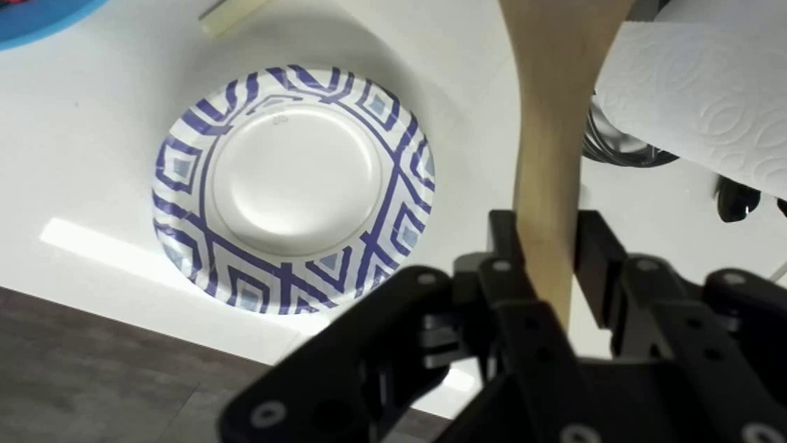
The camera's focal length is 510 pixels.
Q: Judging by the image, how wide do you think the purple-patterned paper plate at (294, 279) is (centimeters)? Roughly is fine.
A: 15 centimeters.
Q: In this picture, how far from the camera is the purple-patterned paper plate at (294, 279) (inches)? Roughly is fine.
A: 12 inches.
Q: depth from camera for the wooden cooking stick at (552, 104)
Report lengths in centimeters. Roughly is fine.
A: 16 centimeters.
